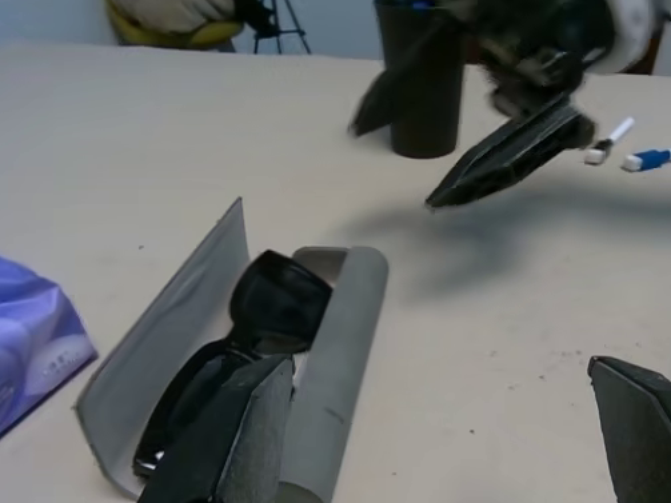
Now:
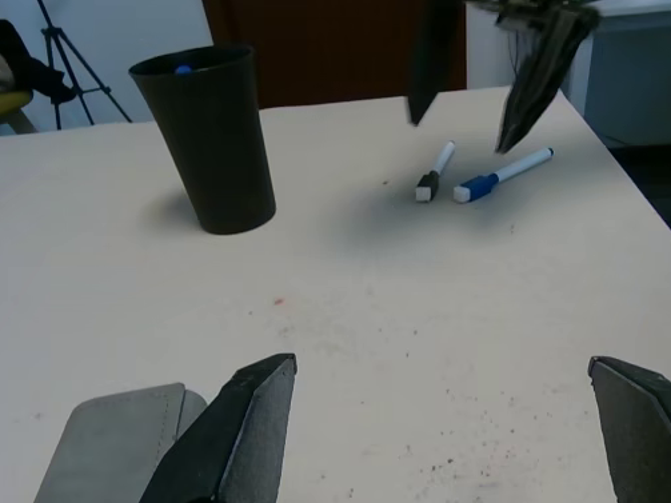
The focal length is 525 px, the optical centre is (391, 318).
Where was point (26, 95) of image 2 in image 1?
[238, 26]
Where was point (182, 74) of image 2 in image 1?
[417, 8]
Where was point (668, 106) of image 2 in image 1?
out of view
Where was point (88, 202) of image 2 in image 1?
[297, 114]
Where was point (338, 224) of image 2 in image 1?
hidden
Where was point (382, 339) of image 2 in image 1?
[535, 260]
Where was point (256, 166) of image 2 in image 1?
[453, 102]
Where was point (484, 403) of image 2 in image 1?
[617, 323]
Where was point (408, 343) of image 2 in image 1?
[558, 267]
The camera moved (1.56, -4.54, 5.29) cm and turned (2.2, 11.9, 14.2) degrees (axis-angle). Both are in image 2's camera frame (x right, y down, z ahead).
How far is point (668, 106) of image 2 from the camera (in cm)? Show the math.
In image 1: out of view, so can't triangulate
Depth by eye: about 188.7 cm
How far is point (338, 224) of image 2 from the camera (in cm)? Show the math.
In image 1: hidden, so can't triangulate
Depth by eye: about 37.4 cm
